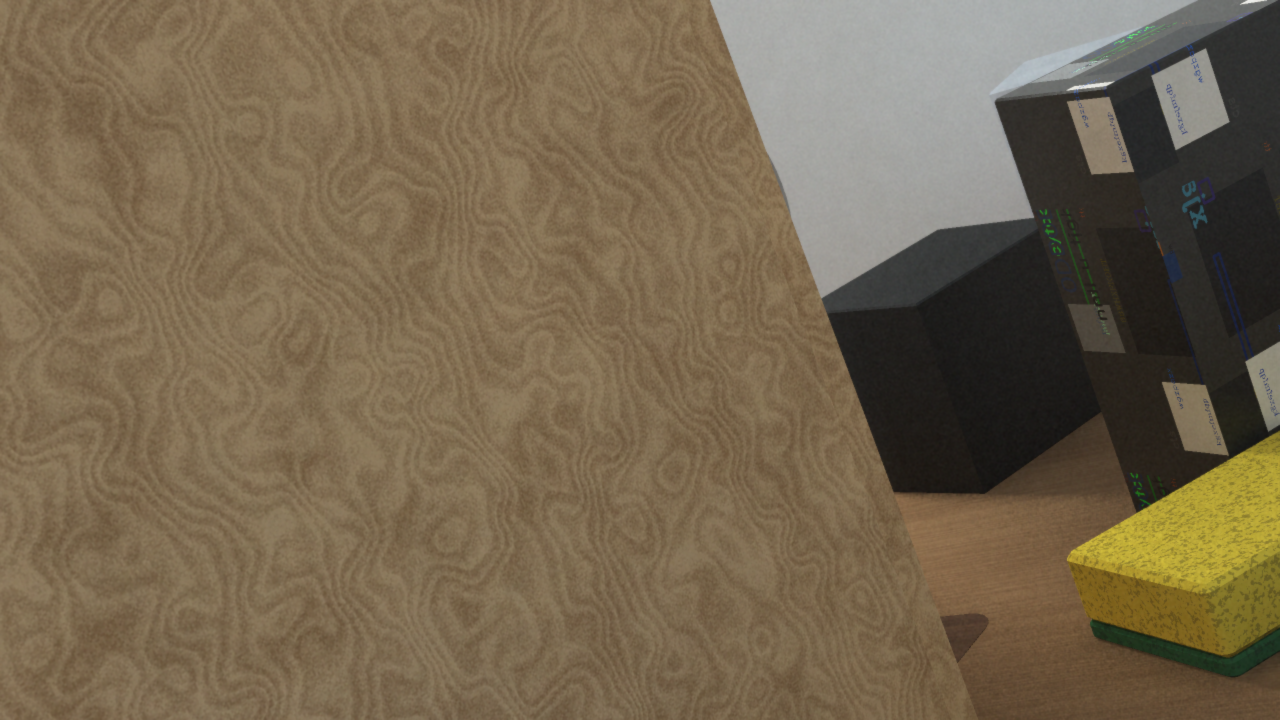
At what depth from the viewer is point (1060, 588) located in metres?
0.728

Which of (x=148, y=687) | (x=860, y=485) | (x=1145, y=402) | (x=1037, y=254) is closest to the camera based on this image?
(x=148, y=687)

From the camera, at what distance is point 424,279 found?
0.474 m

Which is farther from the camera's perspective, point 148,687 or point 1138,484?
point 1138,484

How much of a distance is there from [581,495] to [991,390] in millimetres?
380

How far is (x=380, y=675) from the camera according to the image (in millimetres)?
462

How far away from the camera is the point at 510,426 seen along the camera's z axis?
19.14 inches

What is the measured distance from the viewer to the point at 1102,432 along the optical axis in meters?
0.859

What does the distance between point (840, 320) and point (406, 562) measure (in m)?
0.420

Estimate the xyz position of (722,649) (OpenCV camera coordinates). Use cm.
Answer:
(2.0, 7.0, 52.1)

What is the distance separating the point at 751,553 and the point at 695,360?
0.163 ft

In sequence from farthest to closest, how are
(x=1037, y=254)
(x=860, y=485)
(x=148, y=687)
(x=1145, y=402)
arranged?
(x=1037, y=254), (x=1145, y=402), (x=860, y=485), (x=148, y=687)

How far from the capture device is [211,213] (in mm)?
443

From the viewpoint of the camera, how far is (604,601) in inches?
19.67

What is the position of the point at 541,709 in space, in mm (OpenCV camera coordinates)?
(-22, 79, 487)

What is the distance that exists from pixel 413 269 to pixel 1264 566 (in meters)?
0.283

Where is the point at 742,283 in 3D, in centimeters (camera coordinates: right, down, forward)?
(2.5, -1.9, 53.1)

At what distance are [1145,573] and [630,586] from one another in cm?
20.2

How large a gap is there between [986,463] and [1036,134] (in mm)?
170

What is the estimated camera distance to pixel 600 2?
1.670 feet

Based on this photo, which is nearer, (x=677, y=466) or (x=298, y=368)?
(x=298, y=368)

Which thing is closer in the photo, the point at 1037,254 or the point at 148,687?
the point at 148,687

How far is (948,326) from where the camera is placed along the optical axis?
833 millimetres
